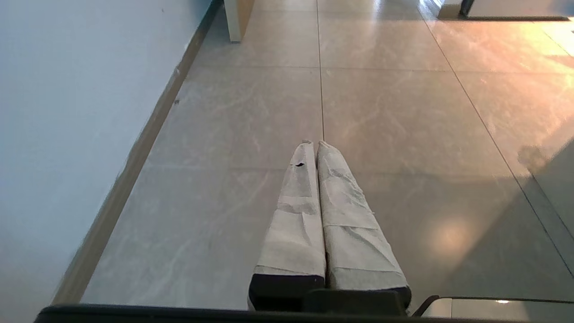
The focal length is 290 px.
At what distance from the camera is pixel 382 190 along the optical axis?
90.9 cm

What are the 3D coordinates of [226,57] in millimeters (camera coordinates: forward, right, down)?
(1422, -291, -534)

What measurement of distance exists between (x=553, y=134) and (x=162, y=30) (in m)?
1.506

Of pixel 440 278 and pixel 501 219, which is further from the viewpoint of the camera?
pixel 501 219

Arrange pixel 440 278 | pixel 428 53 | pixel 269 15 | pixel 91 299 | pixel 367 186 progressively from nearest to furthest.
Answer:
pixel 91 299, pixel 440 278, pixel 367 186, pixel 428 53, pixel 269 15

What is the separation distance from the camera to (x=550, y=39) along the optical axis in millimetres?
1532

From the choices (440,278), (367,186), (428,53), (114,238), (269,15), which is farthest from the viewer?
(269,15)

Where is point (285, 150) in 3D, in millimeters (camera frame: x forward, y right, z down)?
(1014, 0, -53)

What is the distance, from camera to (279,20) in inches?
66.37

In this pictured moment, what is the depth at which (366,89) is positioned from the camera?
1.251 meters

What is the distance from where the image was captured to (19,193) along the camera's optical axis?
550 mm

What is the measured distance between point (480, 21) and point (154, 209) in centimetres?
198.0

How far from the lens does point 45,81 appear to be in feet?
1.951

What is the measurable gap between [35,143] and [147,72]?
0.510 m

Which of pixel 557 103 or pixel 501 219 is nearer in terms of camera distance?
pixel 501 219

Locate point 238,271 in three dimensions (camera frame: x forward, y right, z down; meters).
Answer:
(0.745, -0.121, 0.270)

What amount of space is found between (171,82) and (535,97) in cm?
151.6

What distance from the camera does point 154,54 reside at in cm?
104.5

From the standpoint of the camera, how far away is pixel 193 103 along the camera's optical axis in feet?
3.897

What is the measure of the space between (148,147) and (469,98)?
1.280 meters

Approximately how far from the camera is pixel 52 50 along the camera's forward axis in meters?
0.612

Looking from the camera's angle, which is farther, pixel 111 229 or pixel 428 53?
pixel 428 53

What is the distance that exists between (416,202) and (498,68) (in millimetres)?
954
